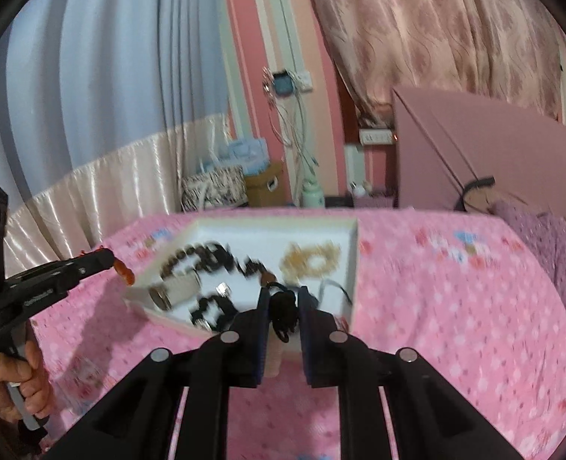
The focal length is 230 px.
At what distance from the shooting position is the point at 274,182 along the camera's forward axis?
3.463 ft

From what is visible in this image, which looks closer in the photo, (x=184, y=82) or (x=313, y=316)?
(x=313, y=316)

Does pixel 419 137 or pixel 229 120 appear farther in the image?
pixel 229 120

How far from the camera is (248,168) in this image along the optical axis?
93.7 centimetres

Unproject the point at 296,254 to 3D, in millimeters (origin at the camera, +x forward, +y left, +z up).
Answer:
(355, -21, -38)

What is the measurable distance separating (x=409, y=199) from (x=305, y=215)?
0.633m

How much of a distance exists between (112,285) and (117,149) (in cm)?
43.3

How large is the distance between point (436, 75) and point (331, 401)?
1132 millimetres

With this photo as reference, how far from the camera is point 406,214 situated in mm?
396

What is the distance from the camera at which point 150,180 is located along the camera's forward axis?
2.130 feet

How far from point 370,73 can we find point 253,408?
109.5cm

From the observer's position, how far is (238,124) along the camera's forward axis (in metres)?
1.071

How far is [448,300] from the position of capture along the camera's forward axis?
0.713ft

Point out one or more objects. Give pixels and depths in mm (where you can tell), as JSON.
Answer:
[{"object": "black scrunchie", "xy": [211, 311], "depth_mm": 287}, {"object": "orange pendant", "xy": [124, 273], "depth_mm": 193}, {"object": "pale pendant", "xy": [273, 358]}, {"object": "watch", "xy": [175, 291], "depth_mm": 290}, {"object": "black cord", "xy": [282, 314]}]

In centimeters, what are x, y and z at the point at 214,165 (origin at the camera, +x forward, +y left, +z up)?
(100.1, 31.3, 29.5)

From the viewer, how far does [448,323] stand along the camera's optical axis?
0.194 metres

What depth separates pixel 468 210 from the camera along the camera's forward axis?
2.258 ft

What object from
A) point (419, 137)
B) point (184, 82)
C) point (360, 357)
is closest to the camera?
point (360, 357)
